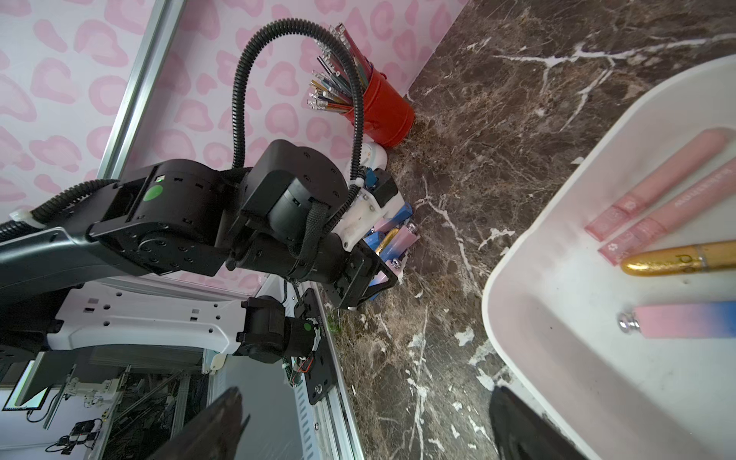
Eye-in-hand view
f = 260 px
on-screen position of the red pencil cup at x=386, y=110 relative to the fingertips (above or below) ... above
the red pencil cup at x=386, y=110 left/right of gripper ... right
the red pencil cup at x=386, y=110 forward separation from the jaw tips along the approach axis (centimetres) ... 44
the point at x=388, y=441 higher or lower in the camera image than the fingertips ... lower
